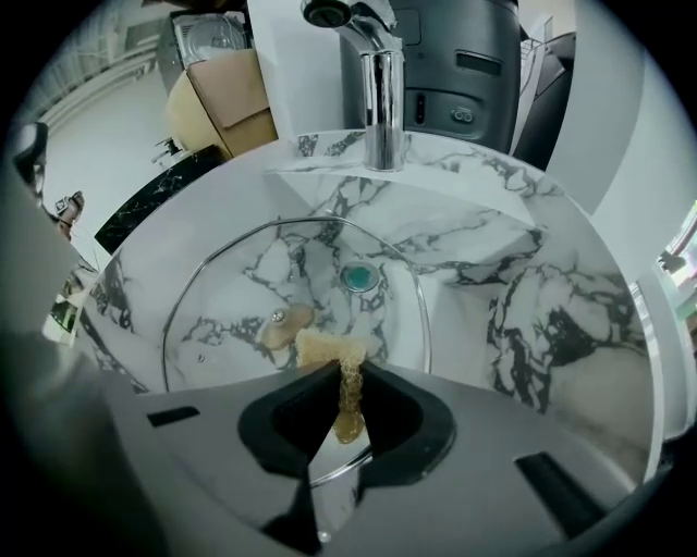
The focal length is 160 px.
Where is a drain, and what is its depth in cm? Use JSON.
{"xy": [359, 277], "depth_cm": 24.1}
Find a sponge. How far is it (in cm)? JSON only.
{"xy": [323, 348], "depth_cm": 10.7}
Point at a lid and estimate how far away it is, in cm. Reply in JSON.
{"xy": [228, 293], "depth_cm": 24.1}
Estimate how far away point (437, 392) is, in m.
0.06
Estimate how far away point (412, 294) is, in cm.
21.7
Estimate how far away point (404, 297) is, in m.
0.22
